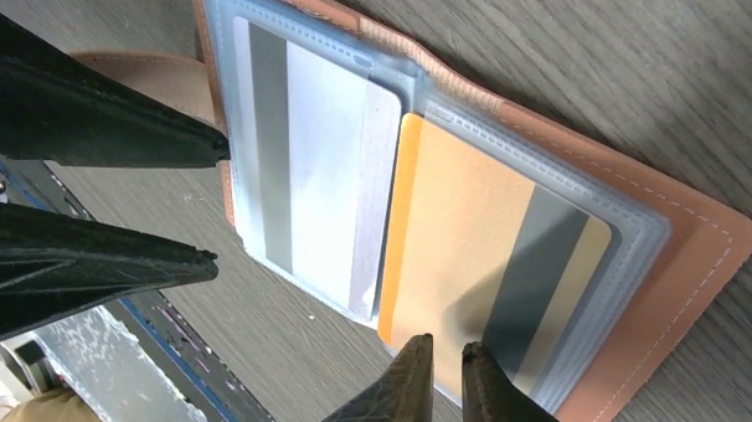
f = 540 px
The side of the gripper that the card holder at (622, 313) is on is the right.
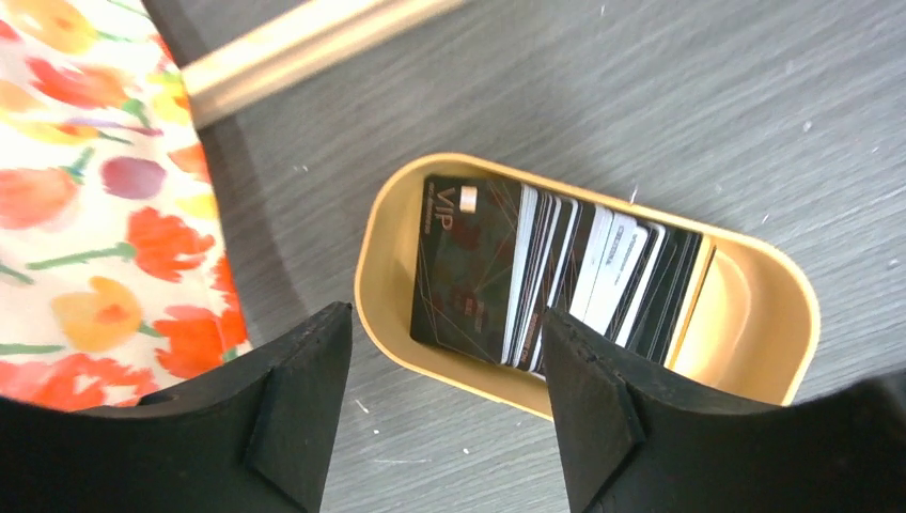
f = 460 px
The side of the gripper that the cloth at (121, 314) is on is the left.
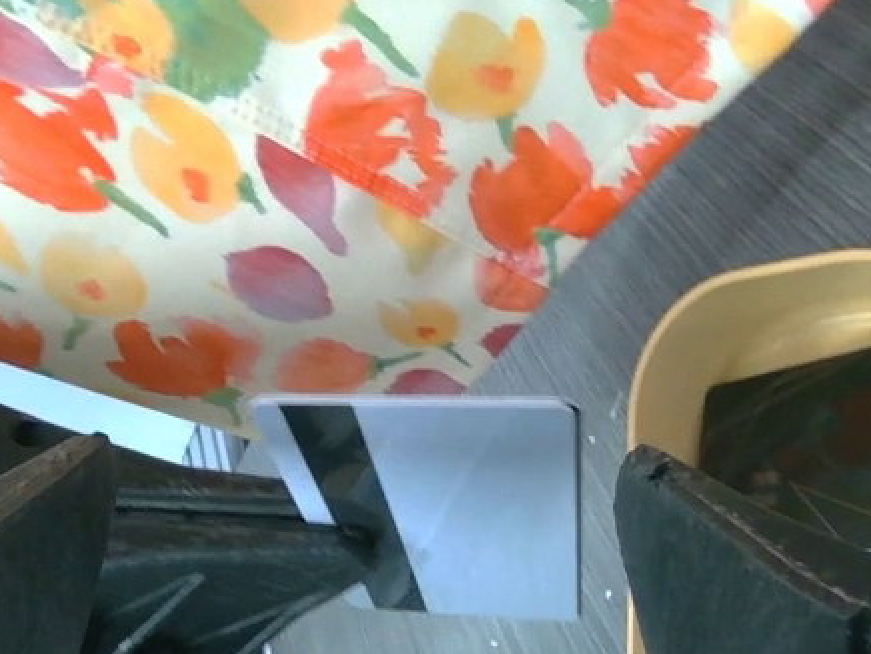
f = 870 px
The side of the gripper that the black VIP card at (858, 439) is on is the right.
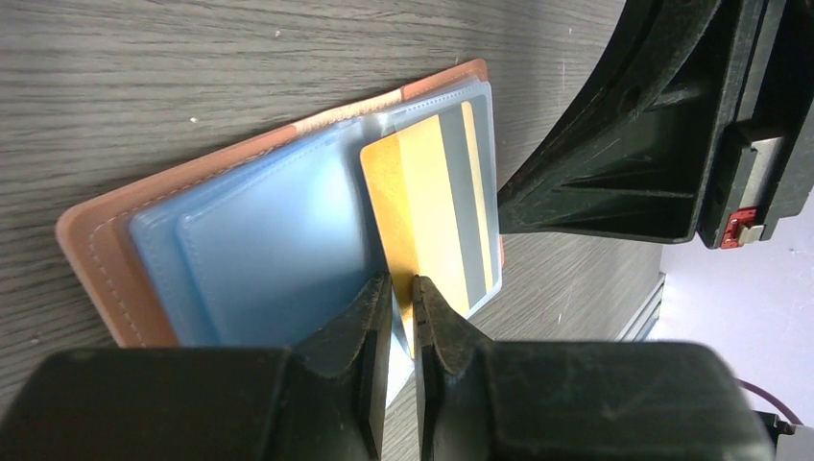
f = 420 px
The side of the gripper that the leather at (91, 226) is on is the left.
